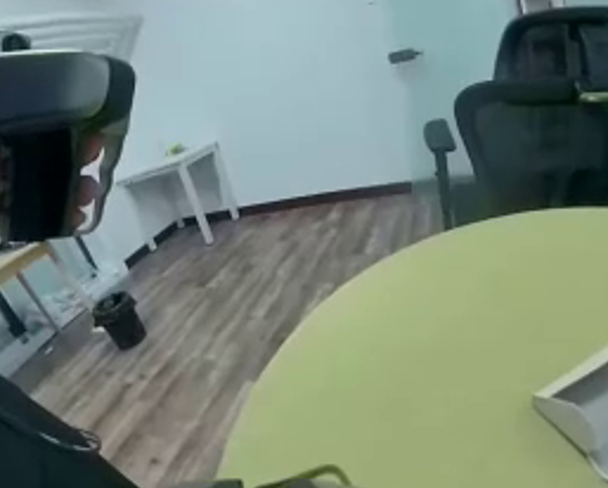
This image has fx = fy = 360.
What distance separates the spot at pixel (493, 200) from the camera (metres)? Digits only. 0.8
Tell me how far into the scene the spot at pixel (251, 65) sits, measured from the camera. Use metres. Digits only. 2.5
depth of the spot at pixel (55, 271)
Use metres. Digits only. 2.3
Need the farther of the spot at pixel (98, 39) and the spot at pixel (183, 446) from the camera. spot at pixel (98, 39)
What's the camera's distance to the spot at pixel (306, 155) (metres)? Digits only. 2.7
Quick check: how far is the spot at pixel (251, 65) from the spot at pixel (98, 39) (metres)? Digits only. 1.3
